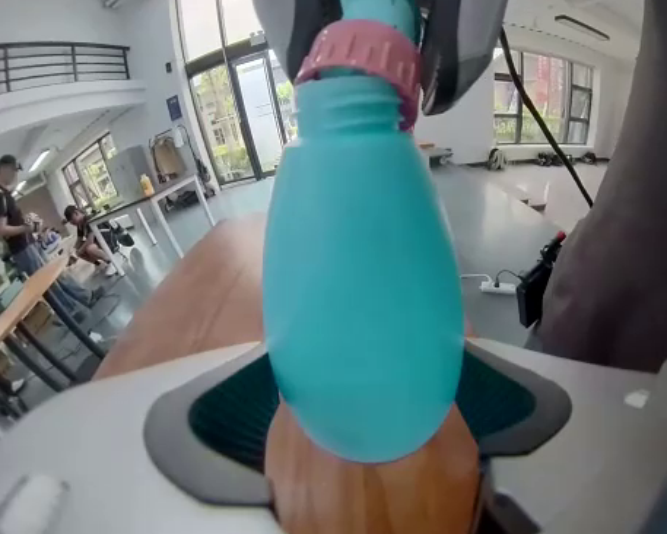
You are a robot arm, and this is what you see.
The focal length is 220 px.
[INFO] camera range to the spot at (393, 422): 3.7 inches
[INFO] sensor-to-spot at (244, 149) distance: 158.5 inches
[INFO] less depth (the spot at (244, 276) vs the spot at (426, 245)): the spot at (426, 245)
[INFO] nearer of the spot at (349, 432) and the spot at (421, 241): the spot at (421, 241)
[INFO] the spot at (254, 267) depth (from camera): 17.9 inches
[INFO] the spot at (393, 422) ↔ the spot at (254, 267) distance: 16.3 inches
